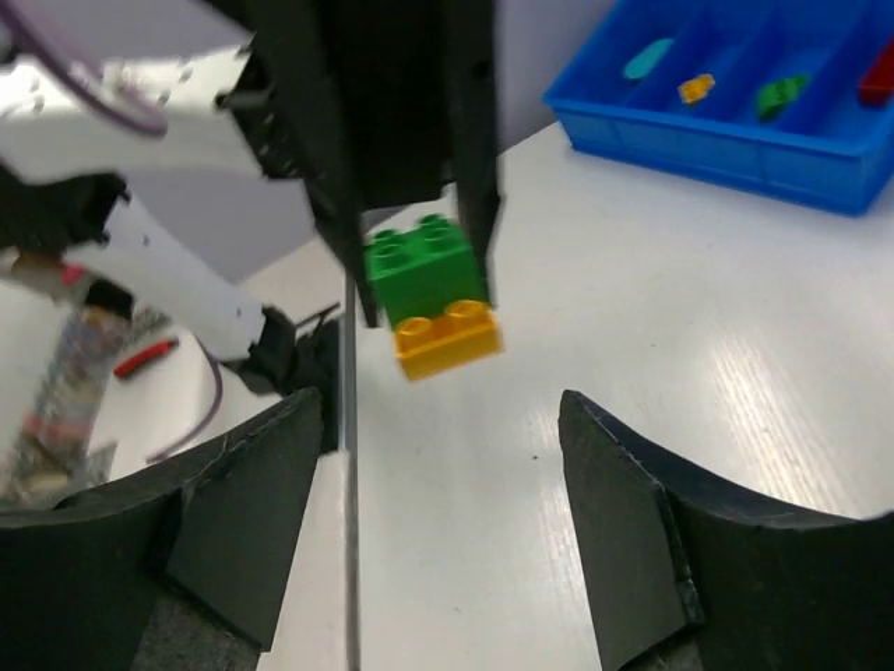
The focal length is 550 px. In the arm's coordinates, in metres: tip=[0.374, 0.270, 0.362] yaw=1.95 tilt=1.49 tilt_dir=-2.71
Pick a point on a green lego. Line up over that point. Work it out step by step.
Green lego: pixel (423, 266)
Where the gripper would land: (705, 591)
Gap right in the picture ≈ -0.001 m
Gap up in the picture ≈ 0.041 m
Picture right, in the arm's axes = (cos(yaw), sin(yaw)) = (cos(1.95), sin(1.95)) = (-0.370, 0.929)
Picture up, in the arm's axes = (-sin(yaw), cos(yaw)) = (-0.929, -0.370)
Move = gap right × picture right + gap up × picture up = -0.001 × (-0.370, 0.929) + 0.041 × (-0.929, -0.370) = (-0.038, -0.016) m
Goal = tip + move = (0.374, 0.270) + (-0.038, -0.016) = (0.336, 0.254) m
Length of the move = √((-0.038)² + (-0.016)²) = 0.041 m
Lined up already (within 0.02 m)? 0.041 ≥ 0.02, so no
